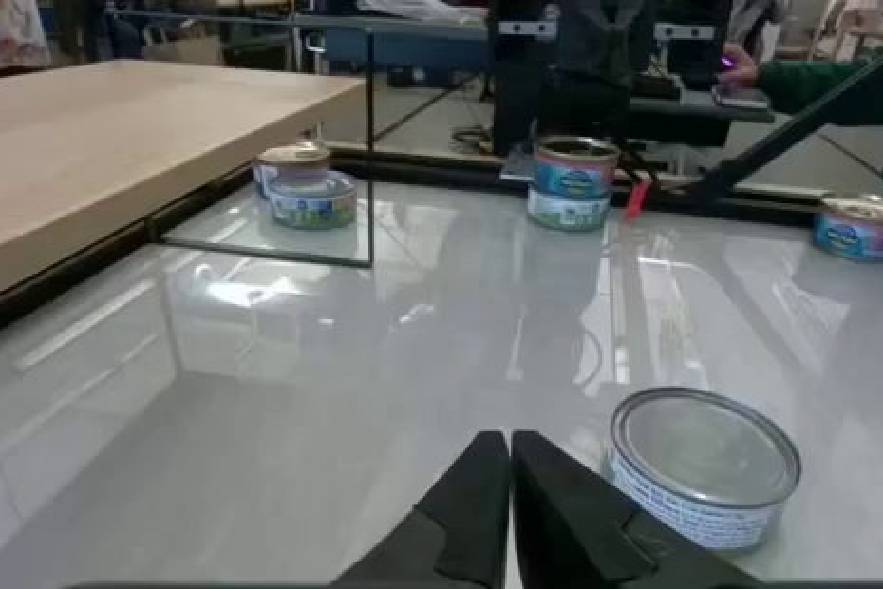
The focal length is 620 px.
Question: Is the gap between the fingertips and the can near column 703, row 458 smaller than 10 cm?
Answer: No

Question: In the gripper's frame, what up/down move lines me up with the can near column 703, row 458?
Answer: Down 8.8 cm

